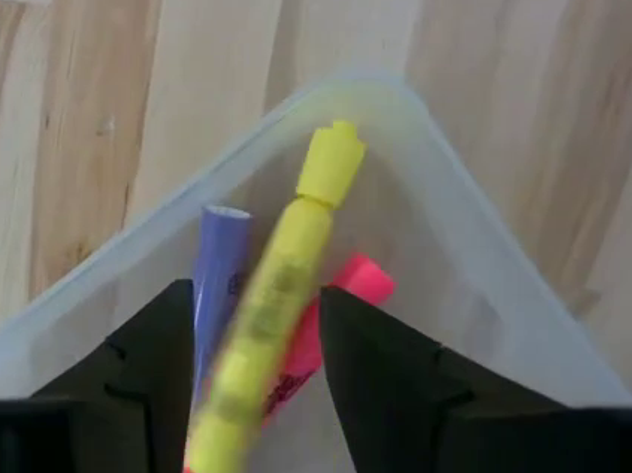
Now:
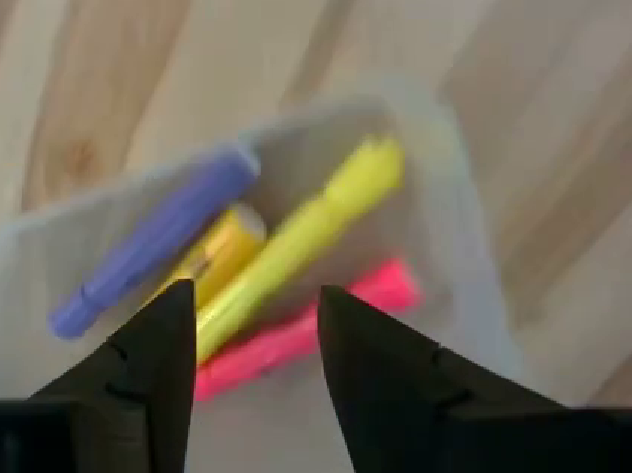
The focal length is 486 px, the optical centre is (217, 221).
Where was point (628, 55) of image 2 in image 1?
[564, 20]
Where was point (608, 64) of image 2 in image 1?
[550, 32]
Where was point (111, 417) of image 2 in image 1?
on the gripper
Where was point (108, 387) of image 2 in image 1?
on the gripper
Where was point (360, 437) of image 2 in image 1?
on the gripper
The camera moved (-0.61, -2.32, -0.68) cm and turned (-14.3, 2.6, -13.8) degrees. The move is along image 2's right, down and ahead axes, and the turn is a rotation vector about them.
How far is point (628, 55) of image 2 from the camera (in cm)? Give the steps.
Same point in image 1: (564, 20)
Lens distortion: small
With the camera's turn undone = (564, 20) rotated by (14.3, -2.6, 13.8) degrees = (627, -29)
Parallax in y = -29 - 55 = -84 px
Pixels from centre = -29 - 221 = -250 px
Depth = (focal length · move down - pixels from centre · move ahead) / parallax = (486 · (-2.32) - (-250) · (-0.68)) / (-84) = (-1127.52 - 170) / (-84) = -1297.52 / (-84) = 15.4 cm
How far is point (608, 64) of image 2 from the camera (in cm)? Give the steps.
Same point in image 1: (550, 32)
Lens distortion: small
With the camera's turn undone = (550, 32) rotated by (14.3, -2.6, 13.8) degrees = (608, -19)
Parallax in y = -19 - 64 = -83 px
Pixels from centre = -19 - 221 = -240 px
Depth = (focal length · move down - pixels from centre · move ahead) / parallax = (486 · (-2.32) - (-240) · (-0.68)) / (-83) = (-1127.52 - 163.2) / (-83) = -1290.72 / (-83) = 15.6 cm
